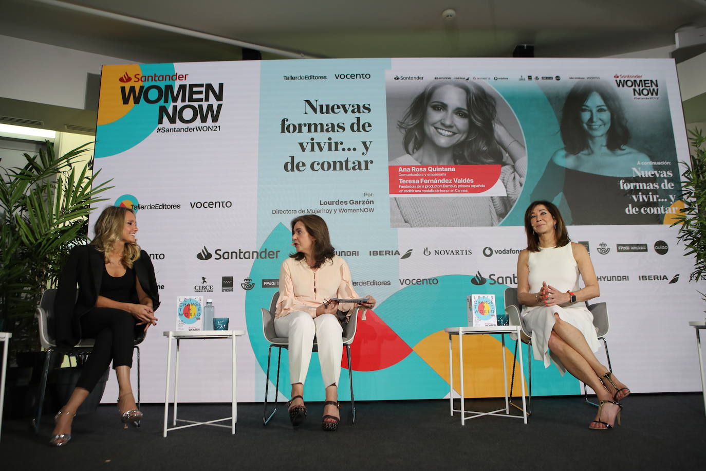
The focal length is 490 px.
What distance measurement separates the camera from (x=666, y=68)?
4430mm

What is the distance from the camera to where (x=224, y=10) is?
174 inches

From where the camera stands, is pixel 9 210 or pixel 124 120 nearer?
pixel 9 210

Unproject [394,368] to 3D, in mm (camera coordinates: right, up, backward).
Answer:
(327, -1038, -3867)

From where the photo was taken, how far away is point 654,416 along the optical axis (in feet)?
9.40

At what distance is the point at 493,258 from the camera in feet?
13.2

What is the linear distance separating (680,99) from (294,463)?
4.45 m

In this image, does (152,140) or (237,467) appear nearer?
(237,467)

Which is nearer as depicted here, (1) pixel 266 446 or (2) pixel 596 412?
(1) pixel 266 446

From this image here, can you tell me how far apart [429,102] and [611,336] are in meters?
2.42

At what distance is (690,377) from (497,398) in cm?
153

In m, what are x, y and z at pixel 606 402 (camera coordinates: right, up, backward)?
(1.31, -0.86, -2.55)

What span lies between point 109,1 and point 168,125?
1.18 metres

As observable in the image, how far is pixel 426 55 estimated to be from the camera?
17.2 feet

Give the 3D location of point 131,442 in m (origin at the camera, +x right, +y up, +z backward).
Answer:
(-1.06, -0.99, -2.37)

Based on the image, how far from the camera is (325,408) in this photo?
2.66 m

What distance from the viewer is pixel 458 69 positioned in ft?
14.3

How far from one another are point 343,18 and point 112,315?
329 centimetres

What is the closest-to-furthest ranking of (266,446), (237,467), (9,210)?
(237,467) < (266,446) < (9,210)

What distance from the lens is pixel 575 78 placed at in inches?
172

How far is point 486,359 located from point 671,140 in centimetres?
250

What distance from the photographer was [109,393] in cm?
381

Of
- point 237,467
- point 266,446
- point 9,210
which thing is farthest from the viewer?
point 9,210
